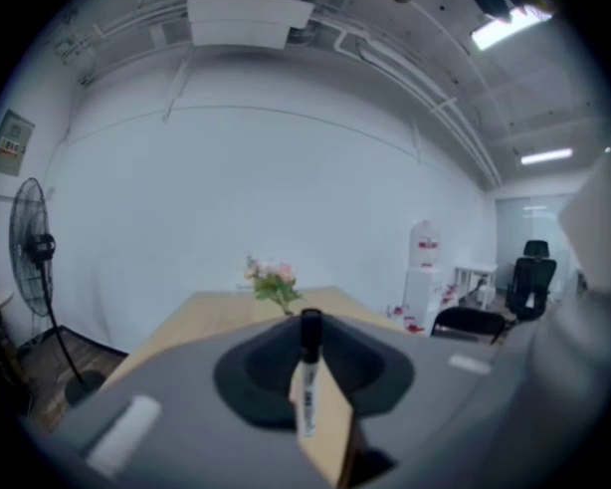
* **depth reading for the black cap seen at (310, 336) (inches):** 4.3
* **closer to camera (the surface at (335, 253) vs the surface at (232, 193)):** surface at (232, 193)
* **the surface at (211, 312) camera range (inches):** 24.8
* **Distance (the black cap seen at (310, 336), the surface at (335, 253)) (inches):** 41.0
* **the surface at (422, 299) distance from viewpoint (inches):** 46.4
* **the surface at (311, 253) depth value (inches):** 42.2
